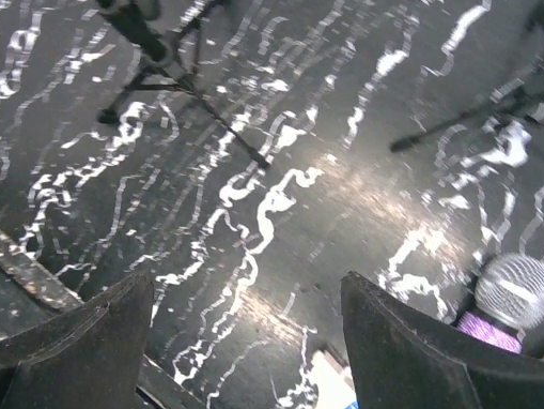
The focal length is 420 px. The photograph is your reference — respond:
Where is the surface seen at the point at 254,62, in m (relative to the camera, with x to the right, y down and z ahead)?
(-0.017, -0.135, 0.406)

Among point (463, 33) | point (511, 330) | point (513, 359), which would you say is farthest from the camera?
point (463, 33)

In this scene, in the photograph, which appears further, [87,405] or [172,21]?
[172,21]

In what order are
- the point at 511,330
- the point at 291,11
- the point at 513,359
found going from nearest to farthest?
1. the point at 513,359
2. the point at 511,330
3. the point at 291,11

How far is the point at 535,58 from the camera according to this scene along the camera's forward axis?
366mm

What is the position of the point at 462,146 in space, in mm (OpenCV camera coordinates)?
(163, -50, 369)

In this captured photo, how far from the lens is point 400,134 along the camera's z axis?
14.89 inches

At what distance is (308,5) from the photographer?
0.402 metres

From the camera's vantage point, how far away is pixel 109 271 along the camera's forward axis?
0.414 m

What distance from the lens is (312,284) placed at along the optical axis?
0.380m

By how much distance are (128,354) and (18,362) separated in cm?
5.3

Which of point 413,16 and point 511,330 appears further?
point 413,16

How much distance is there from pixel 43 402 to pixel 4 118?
47.6 cm

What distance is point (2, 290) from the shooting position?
0.437 metres

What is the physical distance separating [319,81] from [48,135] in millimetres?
287

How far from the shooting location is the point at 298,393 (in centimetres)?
37.4

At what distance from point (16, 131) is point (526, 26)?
1.650ft

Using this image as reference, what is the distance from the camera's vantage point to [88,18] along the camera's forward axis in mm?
440

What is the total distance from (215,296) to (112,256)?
11.5 cm

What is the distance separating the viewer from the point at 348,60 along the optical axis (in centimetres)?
39.1

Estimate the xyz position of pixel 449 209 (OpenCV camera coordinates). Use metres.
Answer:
(0.152, 0.004, 0.367)

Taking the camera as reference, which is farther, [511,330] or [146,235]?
[146,235]

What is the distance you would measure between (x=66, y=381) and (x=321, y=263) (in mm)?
316
